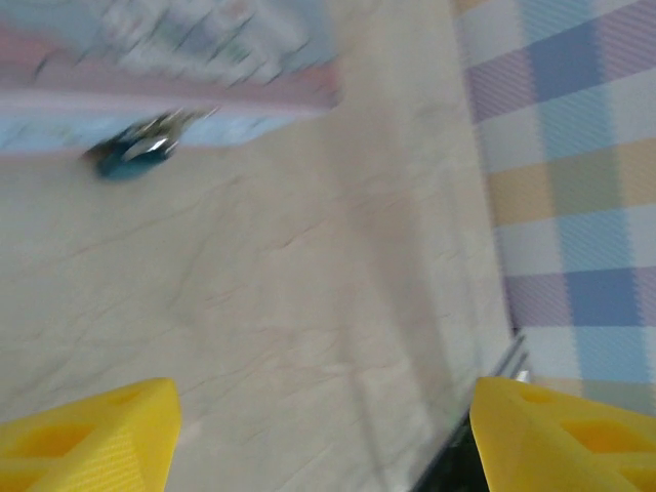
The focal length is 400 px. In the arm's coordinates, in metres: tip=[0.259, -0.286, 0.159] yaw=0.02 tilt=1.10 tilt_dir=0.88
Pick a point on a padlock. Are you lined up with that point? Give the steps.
Padlock: at (132, 159)
Spot straight below the gripper: (87, 385)
Offset right in the picture ~ -0.009 m, ignoring height (the point only appears right of the landing spot because of the viewpoint)
Offset up in the picture ~ 0.090 m
Picture right, in the arm's axes = (cos(yaw), sin(yaw)) = (cos(0.02), sin(0.02)) = (1.000, 0.020)
Picture up, in the arm's axes = (-sin(yaw), cos(yaw)) = (-0.020, 1.000)
Move = offset right * picture right + offset up * picture up = -0.009 * (1.000, 0.020) + 0.090 * (-0.020, 1.000) = (-0.011, 0.090) m
Goal = tip + move = (0.259, -0.286) + (-0.011, 0.090) = (0.248, -0.196) m
Length of the move = sqrt((-0.011)**2 + 0.090**2) = 0.091 m
Lined up (within 0.02 m)? 0.091 >= 0.02, so no
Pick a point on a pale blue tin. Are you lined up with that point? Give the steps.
Pale blue tin: at (154, 62)
Spot straight below the gripper: (87, 385)
Offset right in the picture ~ -0.028 m, ignoring height (the point only appears right of the landing spot because of the viewpoint)
Offset up in the picture ~ 0.101 m
Picture right, in the arm's axes = (cos(yaw), sin(yaw)) = (cos(0.02), sin(0.02)) = (1.000, 0.020)
Picture up, in the arm's axes = (-sin(yaw), cos(yaw)) = (-0.020, 1.000)
Move = offset right * picture right + offset up * picture up = -0.028 * (1.000, 0.020) + 0.101 * (-0.020, 1.000) = (-0.030, 0.100) m
Goal = tip + move = (0.259, -0.286) + (-0.030, 0.100) = (0.229, -0.186) m
Length of the move = sqrt((-0.030)**2 + 0.100**2) = 0.104 m
Lined up (within 0.02 m)? 0.104 >= 0.02, so no
